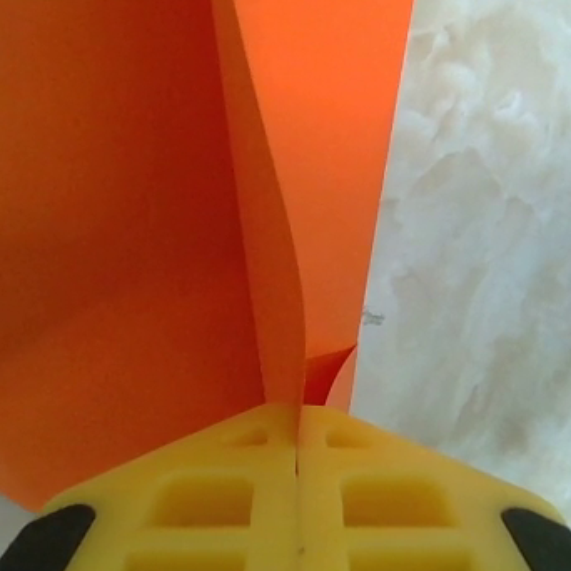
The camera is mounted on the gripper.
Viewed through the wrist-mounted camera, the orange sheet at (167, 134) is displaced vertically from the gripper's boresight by 1.3 in up.
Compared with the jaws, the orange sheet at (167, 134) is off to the left.
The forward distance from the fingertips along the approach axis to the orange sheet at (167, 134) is 1.4 in.
